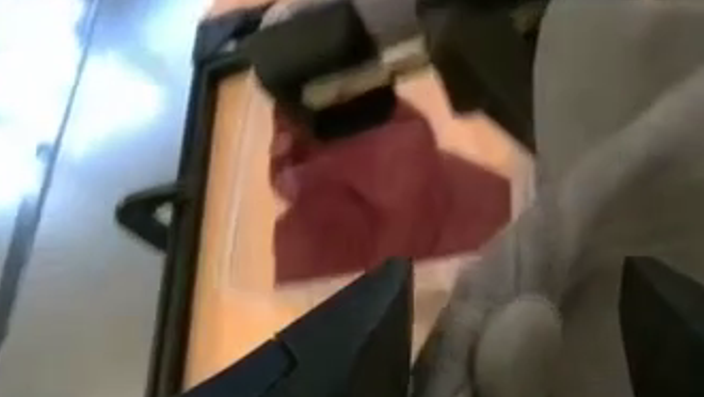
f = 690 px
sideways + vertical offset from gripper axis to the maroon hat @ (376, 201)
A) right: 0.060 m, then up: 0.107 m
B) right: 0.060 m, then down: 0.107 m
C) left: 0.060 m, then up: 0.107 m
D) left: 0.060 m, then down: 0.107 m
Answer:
D)
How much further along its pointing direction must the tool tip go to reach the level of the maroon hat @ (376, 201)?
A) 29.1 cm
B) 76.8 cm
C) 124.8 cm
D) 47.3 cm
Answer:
A)
